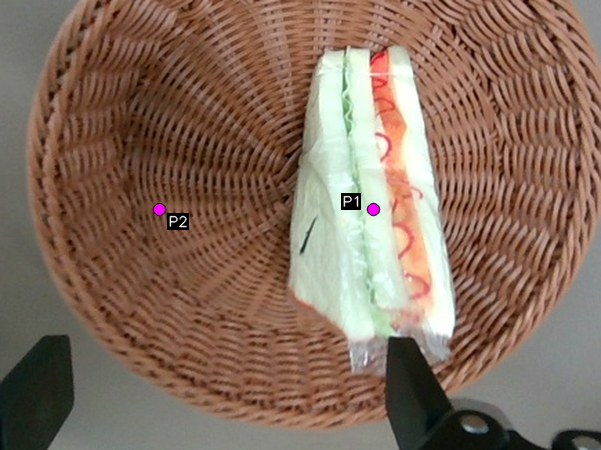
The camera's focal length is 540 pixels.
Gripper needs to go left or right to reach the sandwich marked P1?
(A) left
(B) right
(B)

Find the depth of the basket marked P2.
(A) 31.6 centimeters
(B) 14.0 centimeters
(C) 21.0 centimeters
(A)

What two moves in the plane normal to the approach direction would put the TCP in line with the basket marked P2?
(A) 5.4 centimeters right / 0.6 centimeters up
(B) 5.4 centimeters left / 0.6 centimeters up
(B)

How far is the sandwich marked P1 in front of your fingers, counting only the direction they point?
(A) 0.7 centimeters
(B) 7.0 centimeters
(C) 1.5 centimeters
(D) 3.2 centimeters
(B)

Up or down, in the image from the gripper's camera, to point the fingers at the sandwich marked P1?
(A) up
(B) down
(A)

